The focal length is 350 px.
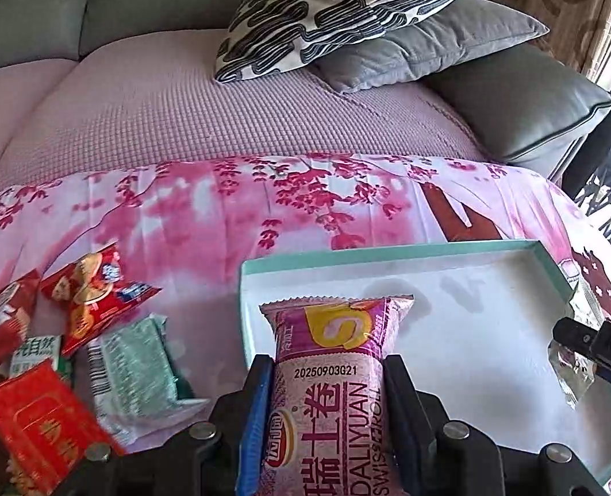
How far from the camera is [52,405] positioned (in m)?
0.135

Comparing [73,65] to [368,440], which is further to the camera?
[73,65]

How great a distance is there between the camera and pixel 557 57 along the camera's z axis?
584 mm

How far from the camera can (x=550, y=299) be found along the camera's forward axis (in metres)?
0.276

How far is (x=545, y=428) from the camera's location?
195mm

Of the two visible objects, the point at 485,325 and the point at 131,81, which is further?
the point at 131,81

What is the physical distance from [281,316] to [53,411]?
137 millimetres

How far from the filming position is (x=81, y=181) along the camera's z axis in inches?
11.80

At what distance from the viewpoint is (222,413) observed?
0.084m

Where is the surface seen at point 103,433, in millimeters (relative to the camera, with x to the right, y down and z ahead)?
(-108, 94, 144)

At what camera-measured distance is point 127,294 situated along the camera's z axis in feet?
0.640

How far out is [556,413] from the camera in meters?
0.204

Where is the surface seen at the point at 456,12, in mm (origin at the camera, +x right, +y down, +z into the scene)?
(236, -392, 443)

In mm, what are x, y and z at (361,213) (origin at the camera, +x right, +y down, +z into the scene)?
(50, -32, 316)

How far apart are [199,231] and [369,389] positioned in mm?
215

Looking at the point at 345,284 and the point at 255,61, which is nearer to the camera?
the point at 345,284

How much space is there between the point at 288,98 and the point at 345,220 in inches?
8.72

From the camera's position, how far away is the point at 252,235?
280 millimetres

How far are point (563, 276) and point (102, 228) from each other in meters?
0.419

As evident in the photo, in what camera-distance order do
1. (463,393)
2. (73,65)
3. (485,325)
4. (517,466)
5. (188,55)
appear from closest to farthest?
(517,466) < (463,393) < (485,325) < (188,55) < (73,65)

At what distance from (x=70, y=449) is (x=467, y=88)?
2.163 ft

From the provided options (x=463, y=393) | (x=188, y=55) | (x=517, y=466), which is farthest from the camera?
(x=188, y=55)

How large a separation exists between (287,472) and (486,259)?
0.280 m
